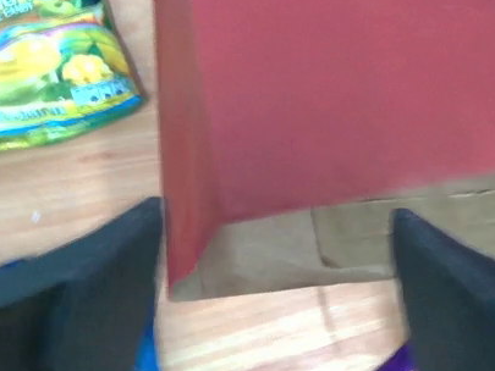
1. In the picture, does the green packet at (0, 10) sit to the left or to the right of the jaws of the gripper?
left
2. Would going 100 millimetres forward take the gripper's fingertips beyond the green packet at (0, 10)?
no
